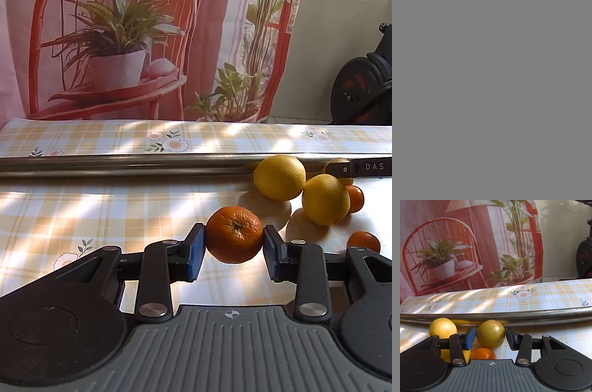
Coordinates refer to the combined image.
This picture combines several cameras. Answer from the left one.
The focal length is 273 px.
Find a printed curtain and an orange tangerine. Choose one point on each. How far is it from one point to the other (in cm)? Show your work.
Printed curtain: at (111, 29), depth ≈ 46.5 cm
Orange tangerine: at (234, 235), depth ≈ 13.6 cm
Difference across the image ≈ 40.0 cm
Depth difference = 46.5 - 13.6 = 32.9 cm
Distance = sqrt(difference across the image^2 + depth difference^2) = sqrt(40.0^2 + 32.9^2) = 51.8 cm
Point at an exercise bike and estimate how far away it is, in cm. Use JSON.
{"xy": [383, 84], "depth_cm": 106.1}
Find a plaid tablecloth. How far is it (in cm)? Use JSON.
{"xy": [57, 210], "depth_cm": 24.9}
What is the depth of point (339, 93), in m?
1.36
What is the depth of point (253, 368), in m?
0.04
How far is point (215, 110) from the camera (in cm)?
87.7
